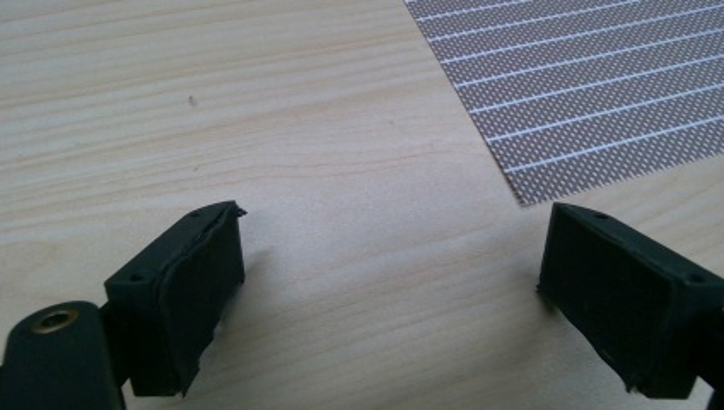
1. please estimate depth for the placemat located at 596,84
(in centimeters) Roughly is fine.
13 centimeters
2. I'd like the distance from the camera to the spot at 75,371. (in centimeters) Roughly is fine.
5 centimeters
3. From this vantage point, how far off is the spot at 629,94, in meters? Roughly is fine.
0.13 meters
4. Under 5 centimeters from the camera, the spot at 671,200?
no
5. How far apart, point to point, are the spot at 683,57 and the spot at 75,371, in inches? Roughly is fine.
8 inches
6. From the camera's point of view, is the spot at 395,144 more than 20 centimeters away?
no
